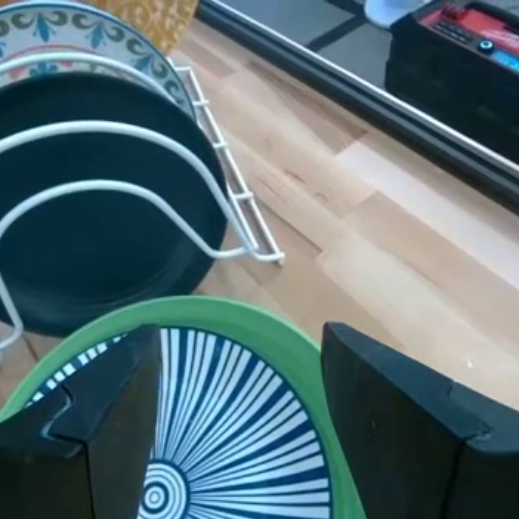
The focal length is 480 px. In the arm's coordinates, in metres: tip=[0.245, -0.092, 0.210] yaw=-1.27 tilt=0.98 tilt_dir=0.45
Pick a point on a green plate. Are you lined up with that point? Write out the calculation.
Green plate: at (246, 470)
Spot straight below the gripper: (306, 491)
Gap right in the image ≈ -0.034 m
Gap up in the image ≈ 0.014 m
Image right, in the arm's axes = (cos(yaw), sin(yaw)) = (cos(-1.27), sin(-1.27)) = (0.296, -0.955)
Image up, in the arm's axes = (-sin(yaw), cos(yaw)) = (0.955, 0.296)
Move = gap right · image right + gap up · image up = -0.034 · (0.296, -0.955) + 0.014 · (0.955, 0.296) = (0.003, 0.037) m
Goal = tip + move = (0.245, -0.092) + (0.003, 0.037) = (0.248, -0.055) m
Length of the move = √(0.003² + 0.037²) = 0.037 m
Lined up (within 0.02 m)? 0.037 ≥ 0.02, so no
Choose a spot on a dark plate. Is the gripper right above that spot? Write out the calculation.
Dark plate: at (98, 253)
Spot straight below the gripper: (306, 491)
Gap right in the image ≈ -0.125 m
Gap up in the image ≈ 0.148 m
Image right, in the arm's axes = (cos(yaw), sin(yaw)) = (cos(-1.27), sin(-1.27)) = (0.296, -0.955)
Image up, in the arm's axes = (-sin(yaw), cos(yaw)) = (0.955, 0.296)
Move = gap right · image right + gap up · image up = -0.125 · (0.296, -0.955) + 0.148 · (0.955, 0.296) = (0.104, 0.163) m
Goal = tip + move = (0.245, -0.092) + (0.104, 0.163) = (0.349, 0.071) m
Length of the move = √(0.104² + 0.163²) = 0.193 m
Lined up (within 0.02 m)? 0.193 ≥ 0.02, so no
